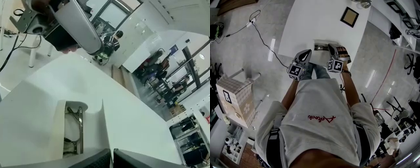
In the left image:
Please report the distance between the lens and the worktop @ (130,113). I need it in m. Format: JSON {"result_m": 0.3}
Can you estimate how far the worktop @ (130,113) is from point (136,35), in m? Format: JSON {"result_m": 3.0}
Ranking point (127,125) and point (137,102) by distance from the camera, which comes out farther? Format: JSON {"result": "point (137,102)"}
please estimate depth for point (178,65)
I need it in m. Format: JSON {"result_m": 3.4}
Camera-to-point (136,35) range, in m? Format: JSON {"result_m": 2.6}
Quick check: how far is point (49,55) from point (178,65), in m? Format: JSON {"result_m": 4.9}
